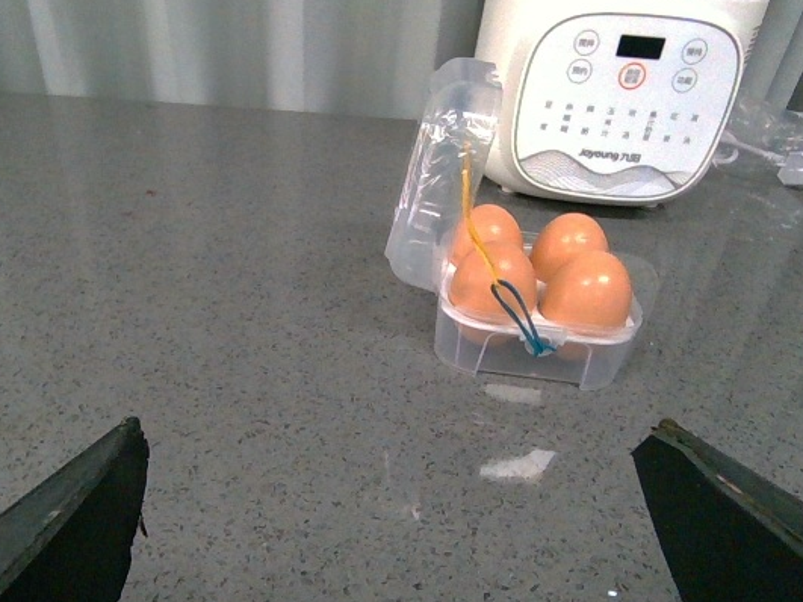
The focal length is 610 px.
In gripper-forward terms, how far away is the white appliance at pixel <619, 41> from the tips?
39.6 cm
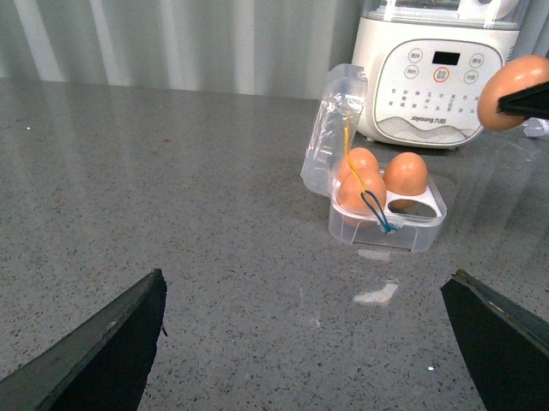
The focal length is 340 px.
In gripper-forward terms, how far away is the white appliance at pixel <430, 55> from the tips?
39.6 cm
